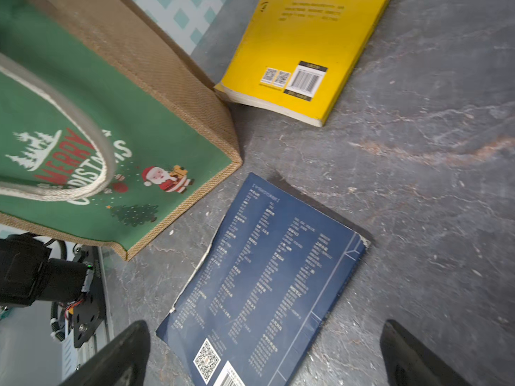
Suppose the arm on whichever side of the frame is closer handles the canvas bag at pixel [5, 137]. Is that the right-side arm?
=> no
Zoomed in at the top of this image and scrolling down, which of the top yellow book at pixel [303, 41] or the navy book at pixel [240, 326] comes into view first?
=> the top yellow book
